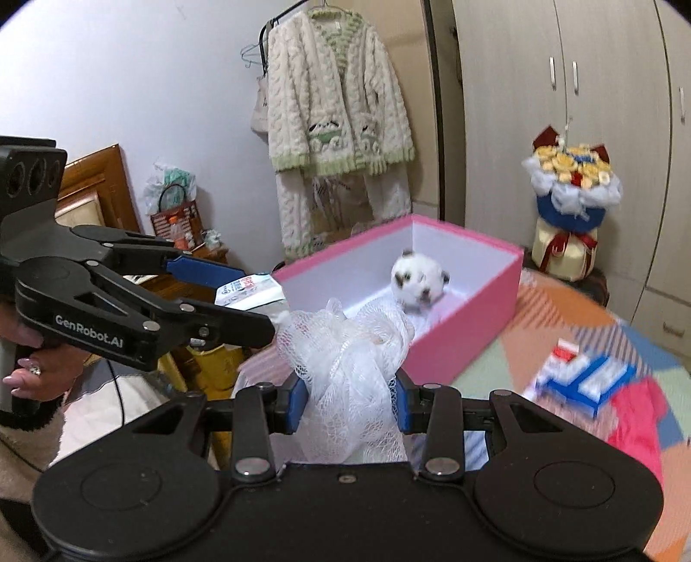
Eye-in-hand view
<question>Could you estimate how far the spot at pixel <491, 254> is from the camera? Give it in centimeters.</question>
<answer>41.9 centimeters</answer>
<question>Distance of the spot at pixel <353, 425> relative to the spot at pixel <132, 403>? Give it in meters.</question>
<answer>0.824 meters</answer>
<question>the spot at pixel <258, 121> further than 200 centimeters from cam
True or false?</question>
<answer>false</answer>
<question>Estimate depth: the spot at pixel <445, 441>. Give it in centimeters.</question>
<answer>6.6 centimeters</answer>
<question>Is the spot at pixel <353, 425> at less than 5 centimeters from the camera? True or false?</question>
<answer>false</answer>
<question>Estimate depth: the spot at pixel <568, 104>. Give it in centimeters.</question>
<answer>64.5 centimeters</answer>
